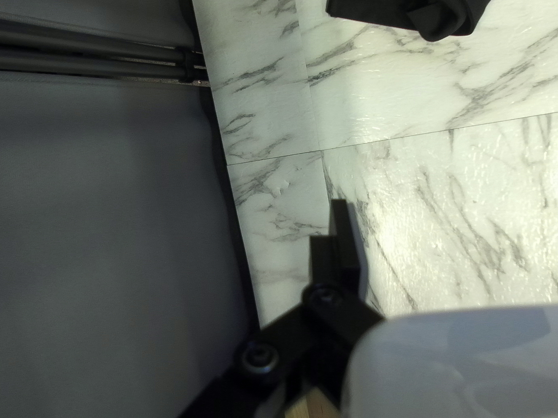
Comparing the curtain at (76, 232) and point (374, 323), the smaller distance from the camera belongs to point (374, 323).
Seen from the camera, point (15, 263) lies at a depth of 0.386 m.
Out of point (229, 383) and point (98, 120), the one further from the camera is point (98, 120).
